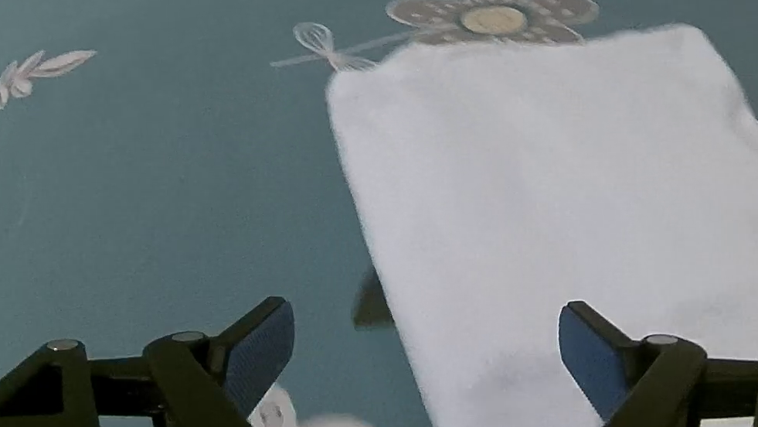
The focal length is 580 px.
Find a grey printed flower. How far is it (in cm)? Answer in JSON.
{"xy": [496, 14], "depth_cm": 44.0}
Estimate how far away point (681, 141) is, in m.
0.29
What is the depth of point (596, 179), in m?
0.28
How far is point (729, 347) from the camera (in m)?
0.20
